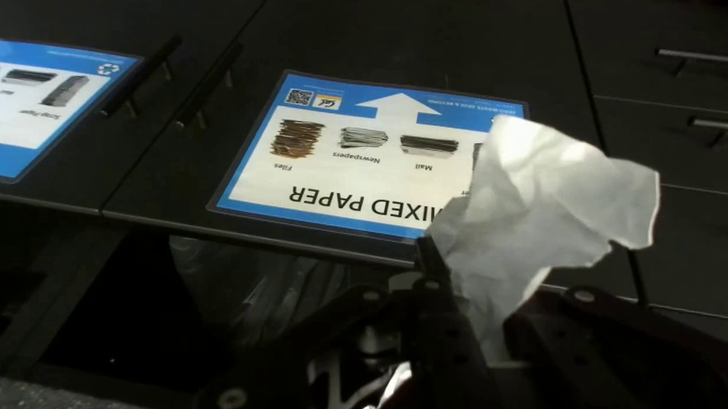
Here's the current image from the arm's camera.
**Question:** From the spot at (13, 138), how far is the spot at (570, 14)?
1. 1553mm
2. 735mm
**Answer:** 2

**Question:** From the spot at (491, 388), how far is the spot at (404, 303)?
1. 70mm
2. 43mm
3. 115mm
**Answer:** 2

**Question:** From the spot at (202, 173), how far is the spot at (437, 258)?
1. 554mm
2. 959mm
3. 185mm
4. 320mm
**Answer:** 4

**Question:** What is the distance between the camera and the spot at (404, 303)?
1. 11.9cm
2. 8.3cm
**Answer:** 1

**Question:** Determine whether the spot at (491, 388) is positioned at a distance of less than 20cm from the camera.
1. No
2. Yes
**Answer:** 2

